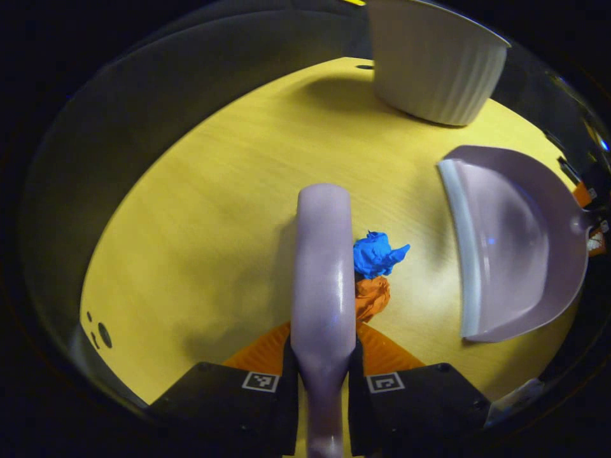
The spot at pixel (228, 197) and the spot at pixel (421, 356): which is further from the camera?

the spot at pixel (228, 197)

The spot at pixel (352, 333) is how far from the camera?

99 mm

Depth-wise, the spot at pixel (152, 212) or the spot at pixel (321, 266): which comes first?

the spot at pixel (321, 266)

